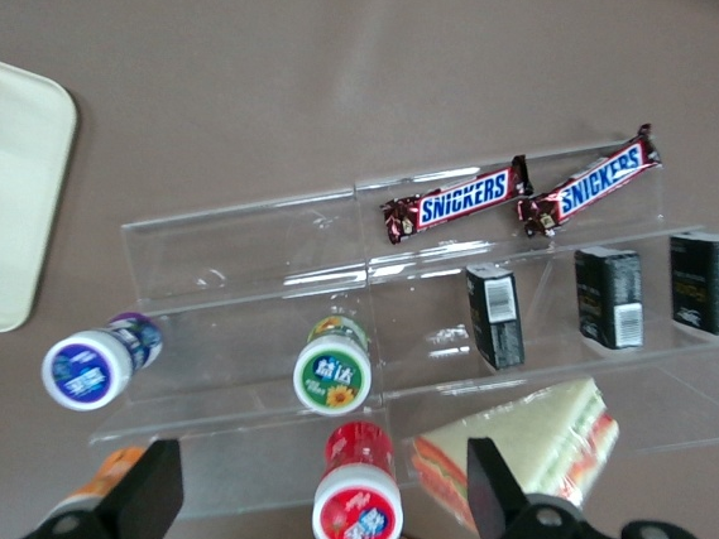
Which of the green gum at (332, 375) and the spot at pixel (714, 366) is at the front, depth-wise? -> the green gum at (332, 375)
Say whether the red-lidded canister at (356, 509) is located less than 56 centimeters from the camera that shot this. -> yes
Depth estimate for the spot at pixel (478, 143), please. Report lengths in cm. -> 48.4 centimeters
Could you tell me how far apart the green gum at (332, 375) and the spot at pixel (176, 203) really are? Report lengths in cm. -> 26.8 centimeters
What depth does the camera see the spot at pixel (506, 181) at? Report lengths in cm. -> 44.1 centimeters
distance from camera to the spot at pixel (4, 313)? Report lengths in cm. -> 51.0 centimeters
